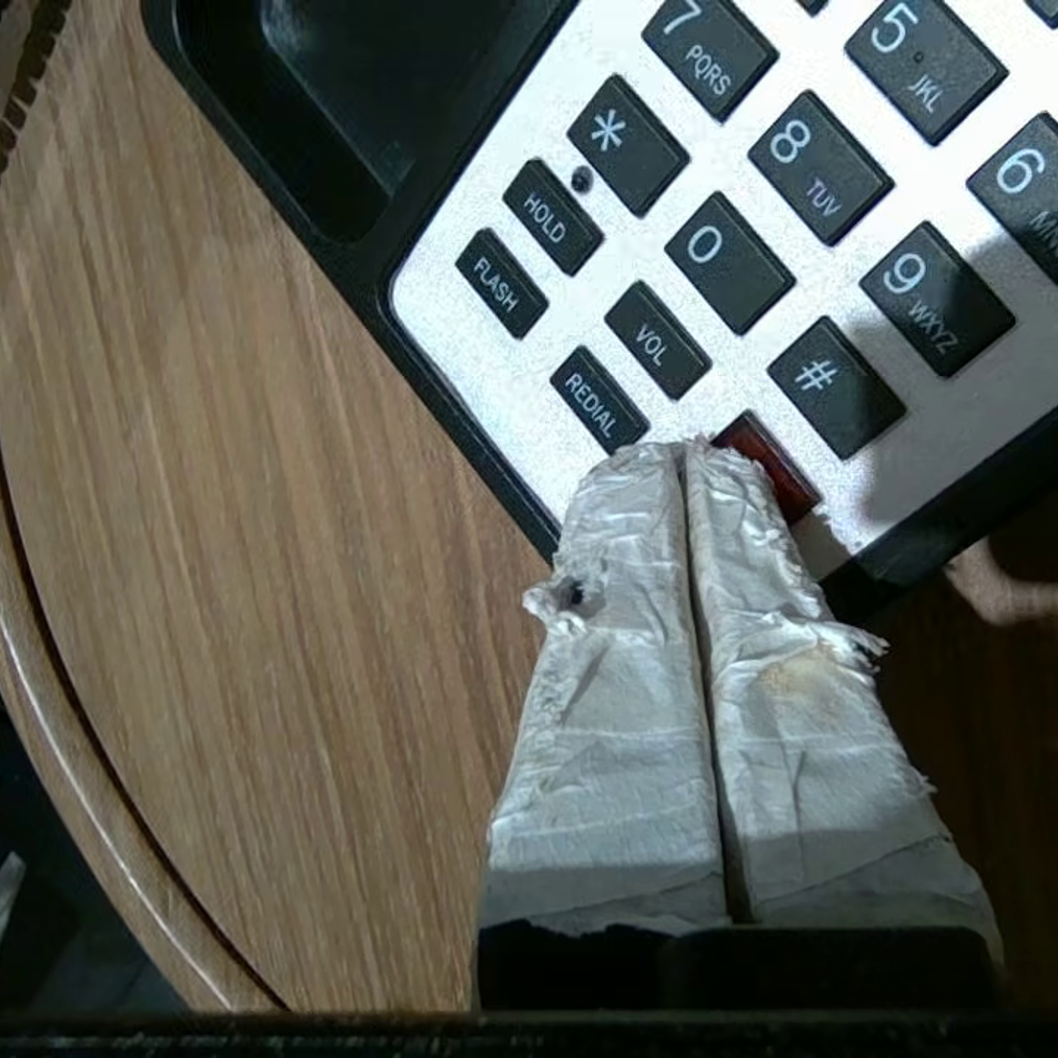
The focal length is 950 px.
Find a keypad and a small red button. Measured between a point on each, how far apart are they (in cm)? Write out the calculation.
Keypad: pixel (810, 159), depth ≈ 10.1 cm
Small red button: pixel (745, 435), depth ≈ 11.4 cm
Gap in the image plane ≈ 2.9 cm
Depth gap = 11.4 - 10.1 = 1.3 cm
Total distance = sqrt(gap in the image plane^2 + depth gap^2) = sqrt(2.9^2 + 1.3^2) = 3.2 cm
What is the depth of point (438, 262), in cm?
13.1
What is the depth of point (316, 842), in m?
0.209
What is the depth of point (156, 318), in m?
0.200
